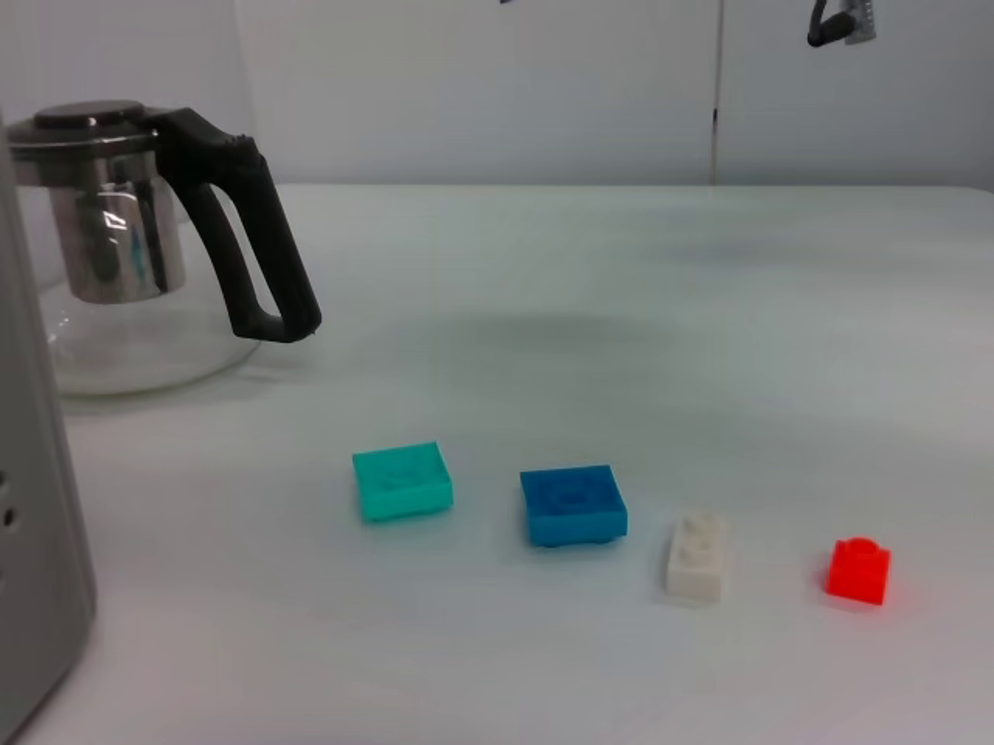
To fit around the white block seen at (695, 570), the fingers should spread 1.5 cm.
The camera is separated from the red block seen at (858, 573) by 27.6 cm.
